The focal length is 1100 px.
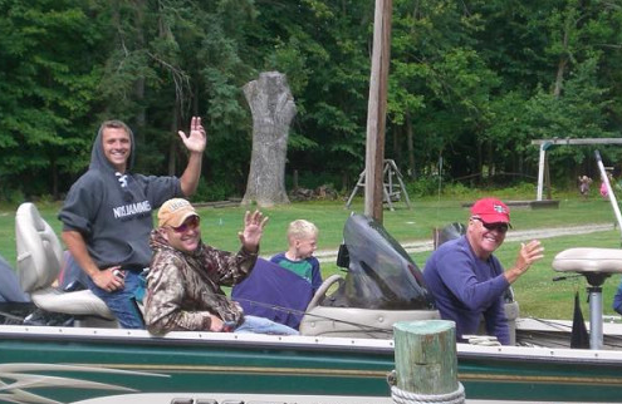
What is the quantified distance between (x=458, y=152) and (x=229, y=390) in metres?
42.9

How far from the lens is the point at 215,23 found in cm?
3723

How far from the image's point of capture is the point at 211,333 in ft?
15.4

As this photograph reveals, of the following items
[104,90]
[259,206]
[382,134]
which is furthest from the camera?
[104,90]

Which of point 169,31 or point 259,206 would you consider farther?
point 169,31

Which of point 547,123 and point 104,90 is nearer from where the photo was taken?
point 104,90

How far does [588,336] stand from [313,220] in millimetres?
19857

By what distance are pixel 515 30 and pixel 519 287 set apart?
33315 millimetres

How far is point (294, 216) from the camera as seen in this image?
26850 mm

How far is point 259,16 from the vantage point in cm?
4270

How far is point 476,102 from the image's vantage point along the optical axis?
44000 millimetres

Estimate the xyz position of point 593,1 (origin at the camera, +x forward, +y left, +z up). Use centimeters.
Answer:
(4480, -1162, 825)

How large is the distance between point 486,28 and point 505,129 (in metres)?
5.51

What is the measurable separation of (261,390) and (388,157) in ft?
130

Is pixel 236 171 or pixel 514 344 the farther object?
pixel 236 171

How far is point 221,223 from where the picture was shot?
2363 centimetres

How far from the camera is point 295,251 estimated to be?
23.6ft

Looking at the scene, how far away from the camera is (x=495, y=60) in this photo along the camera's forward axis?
4679cm

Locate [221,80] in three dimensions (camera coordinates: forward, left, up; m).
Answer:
(36.77, 2.95, 4.02)

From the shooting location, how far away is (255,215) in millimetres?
5530

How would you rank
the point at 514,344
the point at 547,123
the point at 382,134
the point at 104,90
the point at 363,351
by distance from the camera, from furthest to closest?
the point at 547,123 → the point at 104,90 → the point at 382,134 → the point at 514,344 → the point at 363,351

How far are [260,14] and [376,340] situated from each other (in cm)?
3925

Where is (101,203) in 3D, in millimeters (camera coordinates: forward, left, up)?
(5632, 1059, -10)
